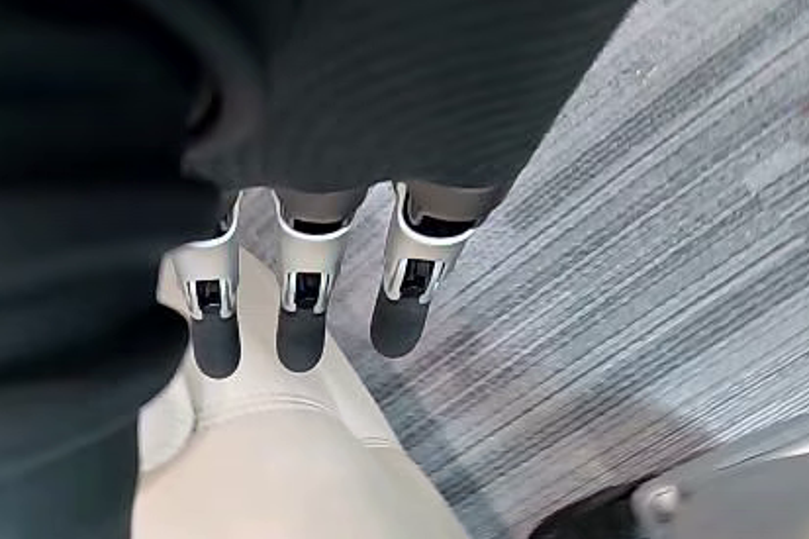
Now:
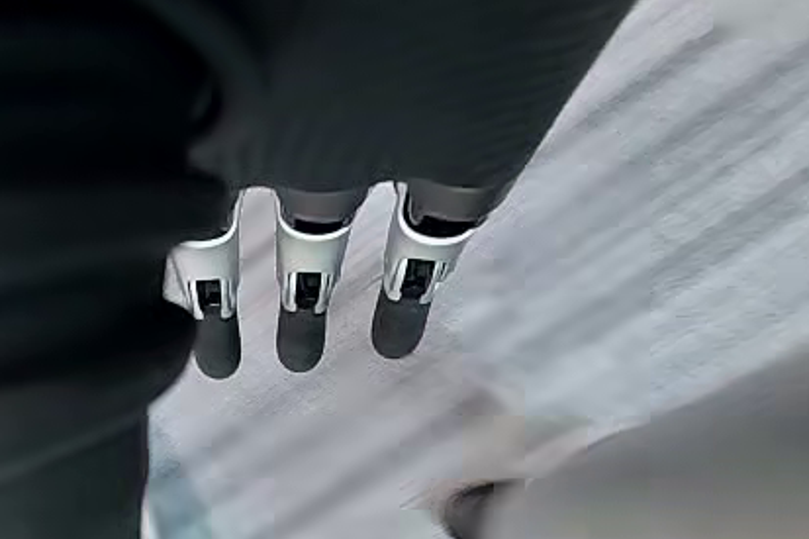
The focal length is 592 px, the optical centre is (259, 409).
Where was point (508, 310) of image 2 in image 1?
[801, 156]
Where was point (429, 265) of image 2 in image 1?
on the gripper
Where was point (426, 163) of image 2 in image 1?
on the gripper
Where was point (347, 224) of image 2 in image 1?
on the gripper
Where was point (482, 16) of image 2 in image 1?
on the gripper
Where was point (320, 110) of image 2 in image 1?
on the gripper
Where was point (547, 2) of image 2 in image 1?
on the gripper
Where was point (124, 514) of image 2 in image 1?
on the gripper
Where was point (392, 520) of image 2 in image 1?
[660, 418]
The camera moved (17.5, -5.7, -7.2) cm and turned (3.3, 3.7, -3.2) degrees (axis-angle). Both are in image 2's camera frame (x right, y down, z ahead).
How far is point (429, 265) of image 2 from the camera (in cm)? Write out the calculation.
In image 1: it moves with the camera, so can't triangulate
Estimated depth ≈ 13.9 cm
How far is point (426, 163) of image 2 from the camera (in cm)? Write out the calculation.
In image 1: it moves with the camera, so can't triangulate
Estimated depth ≈ 8.1 cm
